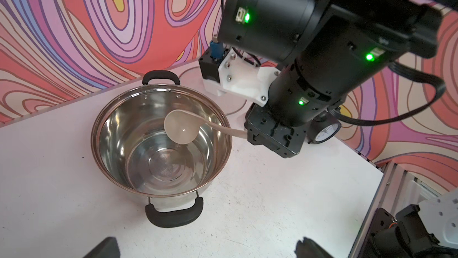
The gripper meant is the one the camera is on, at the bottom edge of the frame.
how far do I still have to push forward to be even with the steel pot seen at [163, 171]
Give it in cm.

around 29.9cm

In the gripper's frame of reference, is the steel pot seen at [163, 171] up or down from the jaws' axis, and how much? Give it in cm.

down: 16.3cm

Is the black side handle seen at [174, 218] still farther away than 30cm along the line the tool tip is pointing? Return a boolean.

false

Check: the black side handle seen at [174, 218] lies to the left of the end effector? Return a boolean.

true

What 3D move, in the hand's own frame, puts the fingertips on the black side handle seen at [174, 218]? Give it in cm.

left: 4.7cm, then down: 11.8cm, then forward: 12.6cm

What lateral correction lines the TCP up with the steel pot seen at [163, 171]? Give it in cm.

left: 10.4cm

